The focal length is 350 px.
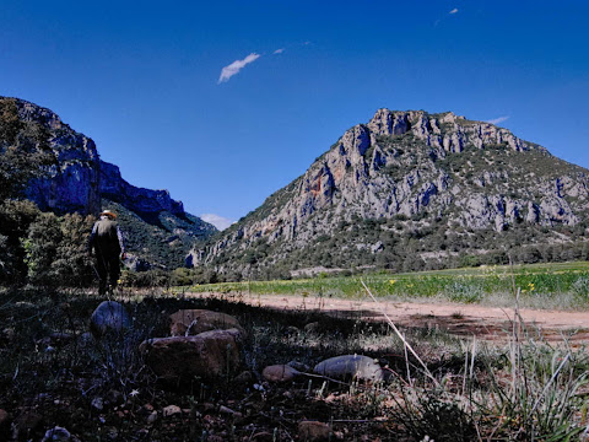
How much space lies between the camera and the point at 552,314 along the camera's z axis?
911cm

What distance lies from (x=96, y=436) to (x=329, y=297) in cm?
1633

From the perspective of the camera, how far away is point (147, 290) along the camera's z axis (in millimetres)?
8875

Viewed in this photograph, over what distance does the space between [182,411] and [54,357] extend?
123cm

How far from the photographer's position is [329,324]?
590 centimetres

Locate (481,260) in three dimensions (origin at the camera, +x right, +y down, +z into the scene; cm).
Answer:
(2916, 627, 5610)

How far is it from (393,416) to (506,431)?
0.50 meters

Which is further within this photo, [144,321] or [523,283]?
[523,283]

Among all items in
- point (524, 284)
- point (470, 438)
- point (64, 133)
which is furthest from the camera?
point (64, 133)

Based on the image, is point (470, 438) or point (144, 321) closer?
point (470, 438)

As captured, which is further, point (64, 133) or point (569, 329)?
point (64, 133)

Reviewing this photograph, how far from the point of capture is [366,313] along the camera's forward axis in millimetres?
10052

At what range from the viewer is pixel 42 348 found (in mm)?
2967

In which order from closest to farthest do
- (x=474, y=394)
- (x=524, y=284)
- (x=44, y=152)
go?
1. (x=474, y=394)
2. (x=524, y=284)
3. (x=44, y=152)

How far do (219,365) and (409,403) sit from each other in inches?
51.9

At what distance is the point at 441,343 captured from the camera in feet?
14.7

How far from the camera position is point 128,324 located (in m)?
3.54

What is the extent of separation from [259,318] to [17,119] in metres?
18.2

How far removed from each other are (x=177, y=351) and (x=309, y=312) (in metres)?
5.04

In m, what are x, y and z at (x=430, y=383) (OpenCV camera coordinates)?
(0.97, 1.17, 2.57)

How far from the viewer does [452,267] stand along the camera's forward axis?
59.6 m

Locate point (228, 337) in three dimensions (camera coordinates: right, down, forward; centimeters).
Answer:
(-53, 93, 277)

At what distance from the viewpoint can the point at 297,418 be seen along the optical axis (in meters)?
1.98
